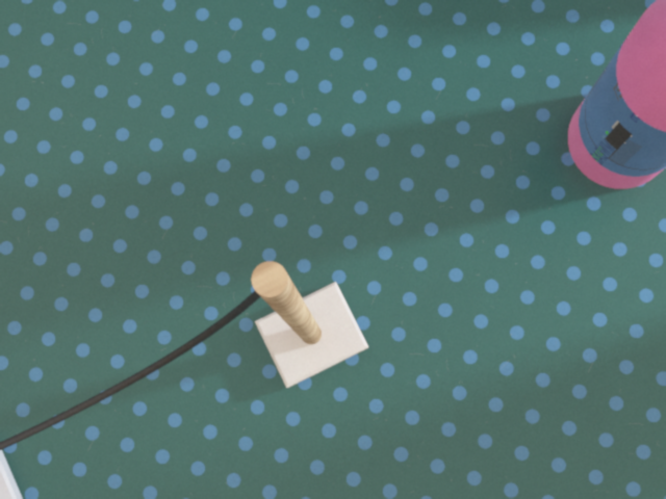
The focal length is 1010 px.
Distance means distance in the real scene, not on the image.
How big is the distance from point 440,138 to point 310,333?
205 millimetres

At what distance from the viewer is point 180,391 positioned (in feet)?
2.41

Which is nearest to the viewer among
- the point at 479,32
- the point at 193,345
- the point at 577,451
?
the point at 193,345

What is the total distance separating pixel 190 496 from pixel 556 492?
0.26 metres

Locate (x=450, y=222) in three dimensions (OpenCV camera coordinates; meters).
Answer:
(0.086, -0.020, 0.747)

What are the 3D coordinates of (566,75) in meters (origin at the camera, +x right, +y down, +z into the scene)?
(0.175, -0.131, 0.761)

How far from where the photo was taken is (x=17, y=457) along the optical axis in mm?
731

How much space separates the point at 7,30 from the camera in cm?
78.2

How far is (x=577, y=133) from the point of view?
722 mm

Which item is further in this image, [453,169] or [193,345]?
[453,169]

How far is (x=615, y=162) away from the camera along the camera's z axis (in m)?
0.69

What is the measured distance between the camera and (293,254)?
0.75 m

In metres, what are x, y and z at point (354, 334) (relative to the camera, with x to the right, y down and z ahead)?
(0.015, 0.060, 0.721)

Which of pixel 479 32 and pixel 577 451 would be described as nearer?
pixel 577 451

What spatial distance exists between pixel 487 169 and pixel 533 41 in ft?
0.35

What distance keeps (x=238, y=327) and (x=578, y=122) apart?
11.19 inches

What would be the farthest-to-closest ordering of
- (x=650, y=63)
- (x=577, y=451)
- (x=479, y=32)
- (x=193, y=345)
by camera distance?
(x=479, y=32), (x=577, y=451), (x=650, y=63), (x=193, y=345)

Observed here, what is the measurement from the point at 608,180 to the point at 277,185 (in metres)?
0.24

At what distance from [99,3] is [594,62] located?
14.98 inches

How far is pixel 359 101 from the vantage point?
2.505ft

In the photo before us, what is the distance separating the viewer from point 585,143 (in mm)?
707

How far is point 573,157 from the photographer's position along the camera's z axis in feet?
2.45
